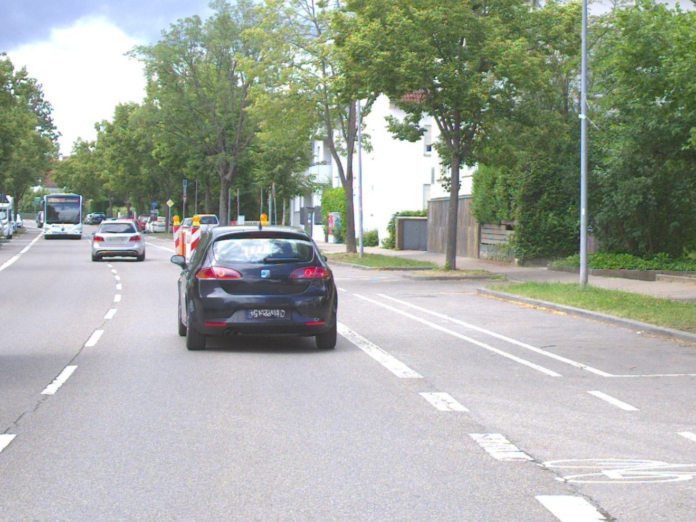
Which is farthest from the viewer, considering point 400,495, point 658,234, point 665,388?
point 658,234

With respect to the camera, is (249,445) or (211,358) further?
(211,358)

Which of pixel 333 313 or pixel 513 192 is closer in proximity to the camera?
pixel 333 313

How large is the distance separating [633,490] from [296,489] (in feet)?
6.36

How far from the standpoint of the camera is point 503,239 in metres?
57.1

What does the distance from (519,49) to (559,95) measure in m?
9.53

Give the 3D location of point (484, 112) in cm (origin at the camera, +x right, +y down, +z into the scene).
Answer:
(330, -356, 4349)

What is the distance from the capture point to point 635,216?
44244mm

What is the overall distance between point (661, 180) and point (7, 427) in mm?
28279

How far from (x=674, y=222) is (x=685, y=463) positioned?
111ft

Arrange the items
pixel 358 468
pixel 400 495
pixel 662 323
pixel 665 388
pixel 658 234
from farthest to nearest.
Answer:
1. pixel 658 234
2. pixel 662 323
3. pixel 665 388
4. pixel 358 468
5. pixel 400 495

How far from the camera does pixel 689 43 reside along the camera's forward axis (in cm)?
3119

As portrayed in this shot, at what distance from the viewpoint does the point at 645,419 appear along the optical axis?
46.2ft

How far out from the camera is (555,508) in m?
9.67

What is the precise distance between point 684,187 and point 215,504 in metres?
36.3

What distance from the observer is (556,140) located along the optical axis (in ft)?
146

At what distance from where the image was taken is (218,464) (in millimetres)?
11607

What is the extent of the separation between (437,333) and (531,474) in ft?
45.5

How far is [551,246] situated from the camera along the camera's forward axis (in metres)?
52.2

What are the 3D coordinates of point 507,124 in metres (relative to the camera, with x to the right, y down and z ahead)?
(4.16, -3.53, 47.06)

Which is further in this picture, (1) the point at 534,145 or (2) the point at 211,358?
(1) the point at 534,145

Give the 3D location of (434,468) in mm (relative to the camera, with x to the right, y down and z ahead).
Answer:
(538, 1278, 11212)

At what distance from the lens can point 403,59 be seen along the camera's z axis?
4243cm
